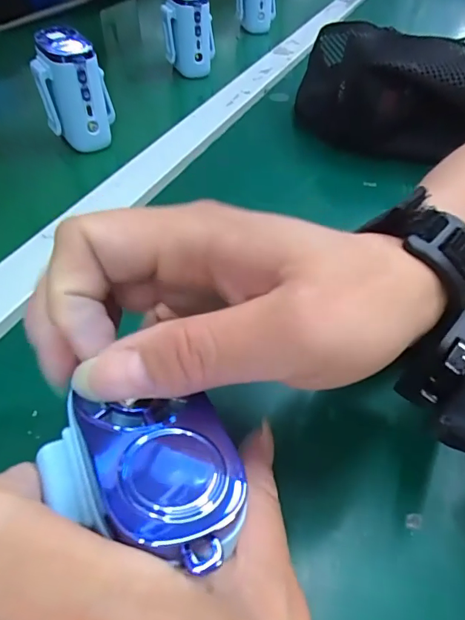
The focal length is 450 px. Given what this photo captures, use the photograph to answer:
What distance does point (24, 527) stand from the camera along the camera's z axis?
90 mm

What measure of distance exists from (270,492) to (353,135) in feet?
1.173

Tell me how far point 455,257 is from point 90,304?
121 mm

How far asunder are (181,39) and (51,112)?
0.713ft

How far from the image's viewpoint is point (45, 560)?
86 millimetres

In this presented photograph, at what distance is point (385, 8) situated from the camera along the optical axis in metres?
0.867

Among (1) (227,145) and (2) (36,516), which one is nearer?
(2) (36,516)

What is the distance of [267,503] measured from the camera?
0.136 m

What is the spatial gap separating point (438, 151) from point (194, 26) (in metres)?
0.308

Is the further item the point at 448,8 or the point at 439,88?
the point at 448,8

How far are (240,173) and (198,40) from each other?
0.231 m

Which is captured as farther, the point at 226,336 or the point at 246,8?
the point at 246,8

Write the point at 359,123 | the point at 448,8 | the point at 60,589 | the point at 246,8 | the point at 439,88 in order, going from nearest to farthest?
the point at 60,589 < the point at 439,88 < the point at 359,123 < the point at 246,8 < the point at 448,8

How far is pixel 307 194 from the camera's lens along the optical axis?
1.264ft

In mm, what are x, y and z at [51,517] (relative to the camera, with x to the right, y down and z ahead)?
(-38, 44, 95)

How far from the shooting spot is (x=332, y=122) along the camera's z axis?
1.366 feet

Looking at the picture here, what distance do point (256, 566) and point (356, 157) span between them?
0.373 m

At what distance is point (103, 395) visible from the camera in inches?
4.80

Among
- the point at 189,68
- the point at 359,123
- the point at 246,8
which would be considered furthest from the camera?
the point at 246,8

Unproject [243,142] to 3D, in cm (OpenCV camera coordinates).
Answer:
(1.0, -15.6, 41.8)

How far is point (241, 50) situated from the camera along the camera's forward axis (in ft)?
2.385

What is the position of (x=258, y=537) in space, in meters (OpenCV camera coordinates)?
(0.007, 0.064, 0.126)

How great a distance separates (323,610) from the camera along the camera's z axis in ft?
0.572
